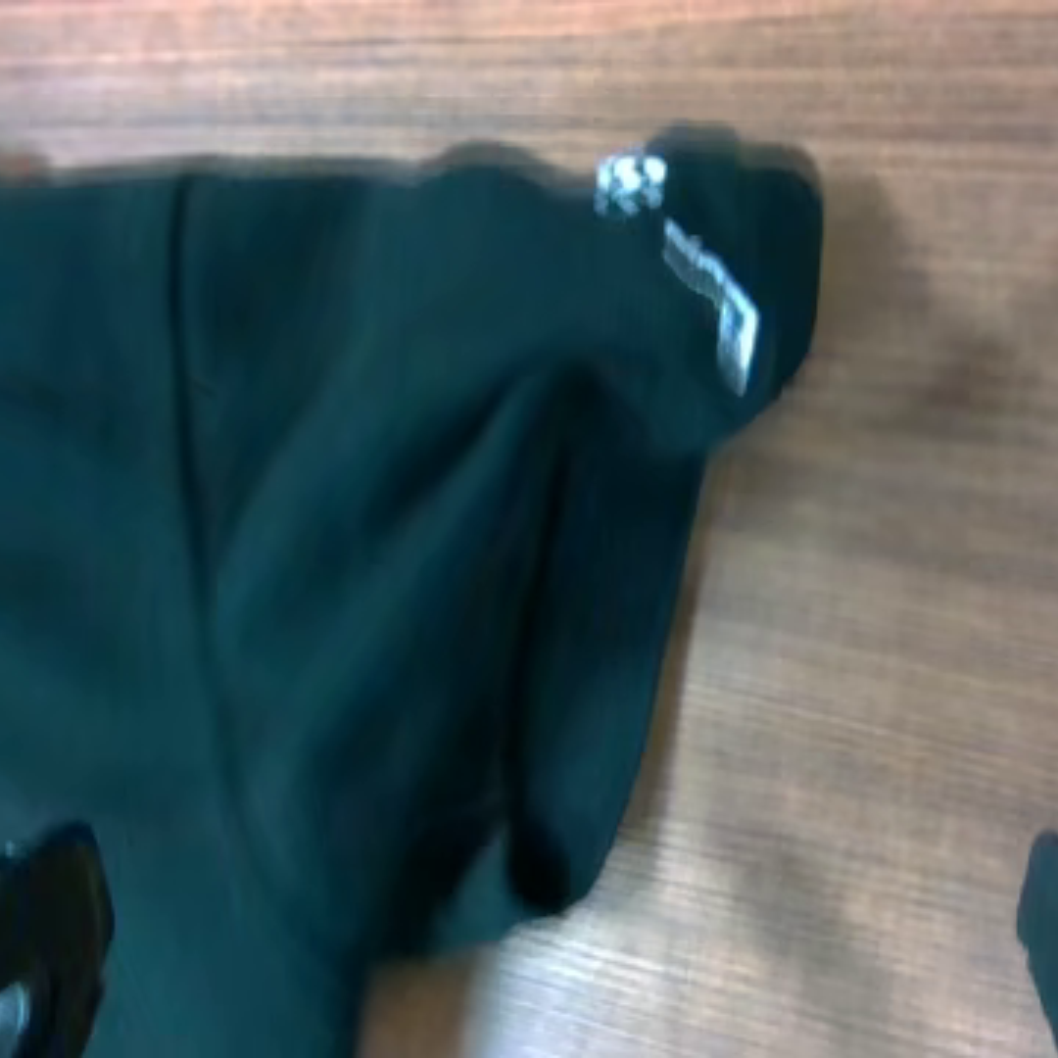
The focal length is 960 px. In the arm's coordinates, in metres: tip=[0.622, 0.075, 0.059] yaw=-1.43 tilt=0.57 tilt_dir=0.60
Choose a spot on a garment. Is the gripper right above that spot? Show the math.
Garment: at (177, 468)
Going straight down, the gripper lands at: (685, 777)
Offset right in the image ≈ -0.097 m
Offset up in the image ≈ 0.053 m
Image right, in the arm's axes = (cos(yaw), sin(yaw)) = (cos(-1.43), sin(-1.43)) = (0.140, -0.990)
Image up, in the arm's axes = (-sin(yaw), cos(yaw)) = (0.990, 0.140)
Move = offset right × image right + offset up × image up = -0.097 × (0.140, -0.990) + 0.053 × (0.990, 0.140) = (0.039, 0.103) m
New position = tip + move = (0.622, 0.075) + (0.039, 0.103) = (0.661, 0.178) m
Distance to move = √(0.039² + 0.103²) = 0.110 m
Lined up (within 0.02 m)? 0.110 ≥ 0.02, so no
